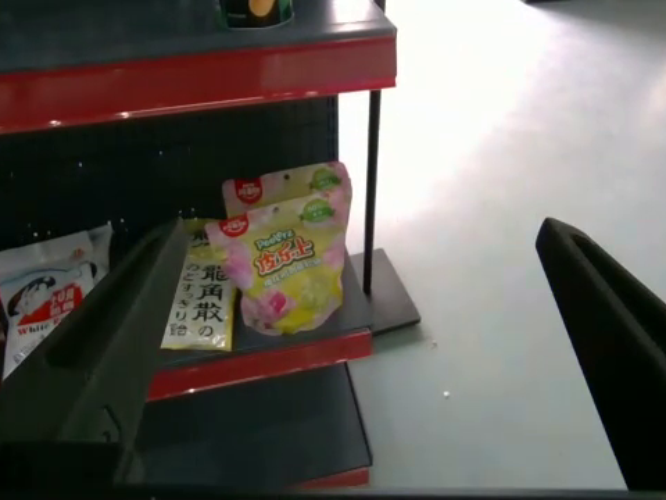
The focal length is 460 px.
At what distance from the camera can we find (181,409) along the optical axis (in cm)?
98.8

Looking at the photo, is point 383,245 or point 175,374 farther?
point 383,245

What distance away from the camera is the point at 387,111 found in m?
2.096

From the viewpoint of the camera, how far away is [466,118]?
206.4cm

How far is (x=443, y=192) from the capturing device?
1.754 meters

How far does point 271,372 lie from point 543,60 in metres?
2.448

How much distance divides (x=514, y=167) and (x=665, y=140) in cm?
74.4

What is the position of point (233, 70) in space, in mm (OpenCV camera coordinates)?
(-75, -136, 344)

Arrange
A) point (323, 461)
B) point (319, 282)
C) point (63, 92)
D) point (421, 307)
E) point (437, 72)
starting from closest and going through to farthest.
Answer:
point (63, 92), point (319, 282), point (323, 461), point (421, 307), point (437, 72)

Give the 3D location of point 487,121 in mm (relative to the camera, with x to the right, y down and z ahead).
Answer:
(698, -576, 2059)

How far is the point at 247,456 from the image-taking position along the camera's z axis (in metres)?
0.934

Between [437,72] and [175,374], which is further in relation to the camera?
[437,72]

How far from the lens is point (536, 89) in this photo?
2237 millimetres

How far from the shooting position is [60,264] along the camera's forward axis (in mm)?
692

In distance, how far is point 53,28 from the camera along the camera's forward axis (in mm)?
384

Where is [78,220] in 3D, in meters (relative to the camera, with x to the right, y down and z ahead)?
(-0.438, -0.051, 0.775)

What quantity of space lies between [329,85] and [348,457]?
2.636 ft

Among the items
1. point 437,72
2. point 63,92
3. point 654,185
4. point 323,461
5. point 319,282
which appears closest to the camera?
point 63,92

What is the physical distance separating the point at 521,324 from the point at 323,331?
36.18 inches

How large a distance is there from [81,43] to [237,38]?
0.123 metres

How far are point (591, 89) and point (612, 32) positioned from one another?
0.727 meters

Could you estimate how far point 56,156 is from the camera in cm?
69.3

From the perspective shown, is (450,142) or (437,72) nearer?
(450,142)
